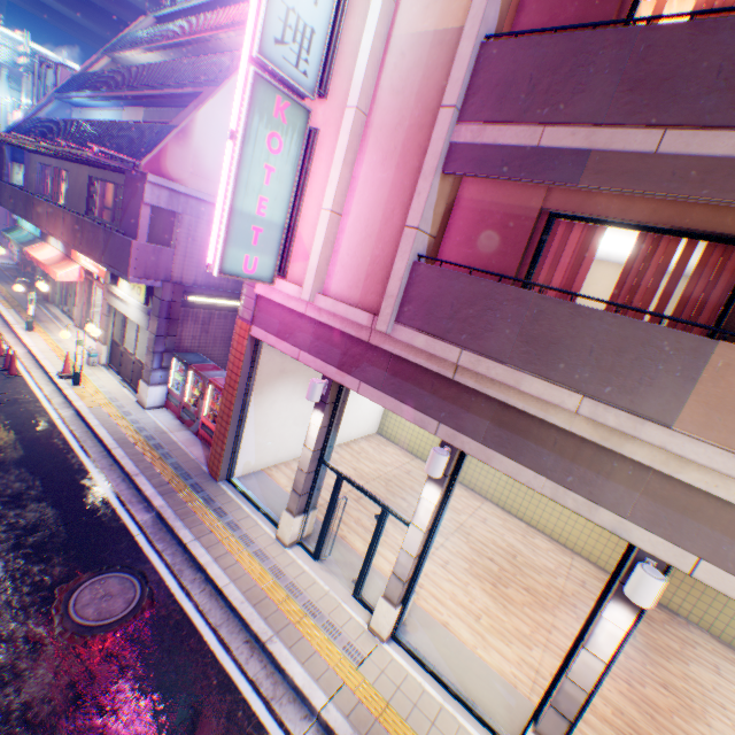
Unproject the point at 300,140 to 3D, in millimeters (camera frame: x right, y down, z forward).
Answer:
(-1289, -4352, 7051)

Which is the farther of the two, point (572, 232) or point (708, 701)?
point (708, 701)

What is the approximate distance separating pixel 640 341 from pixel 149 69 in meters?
20.6

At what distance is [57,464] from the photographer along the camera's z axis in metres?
9.26

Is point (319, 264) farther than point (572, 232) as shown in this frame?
Yes

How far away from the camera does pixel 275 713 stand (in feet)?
18.6

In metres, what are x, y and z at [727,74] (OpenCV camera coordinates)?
(3.76, -3.07, 3.84)

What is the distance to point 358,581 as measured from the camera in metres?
7.70

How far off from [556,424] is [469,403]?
1285mm

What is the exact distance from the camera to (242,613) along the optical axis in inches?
267

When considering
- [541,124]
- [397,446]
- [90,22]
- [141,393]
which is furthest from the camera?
[90,22]

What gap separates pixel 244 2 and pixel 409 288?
2102cm

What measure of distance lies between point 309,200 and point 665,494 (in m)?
7.63

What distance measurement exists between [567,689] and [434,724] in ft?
7.43

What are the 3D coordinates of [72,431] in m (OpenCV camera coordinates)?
(-8.54, 1.85, 10.65)

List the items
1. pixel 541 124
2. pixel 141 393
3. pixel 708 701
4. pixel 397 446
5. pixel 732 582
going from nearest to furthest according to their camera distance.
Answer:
1. pixel 732 582
2. pixel 541 124
3. pixel 708 701
4. pixel 141 393
5. pixel 397 446

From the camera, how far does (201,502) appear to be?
912 centimetres

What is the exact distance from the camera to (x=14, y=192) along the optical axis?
17.8 metres

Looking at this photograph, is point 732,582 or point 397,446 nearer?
point 732,582

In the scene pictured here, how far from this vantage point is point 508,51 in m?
5.08

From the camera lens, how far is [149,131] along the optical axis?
1151cm

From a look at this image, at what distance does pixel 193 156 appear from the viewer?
427 inches

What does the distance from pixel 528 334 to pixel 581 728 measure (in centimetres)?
724
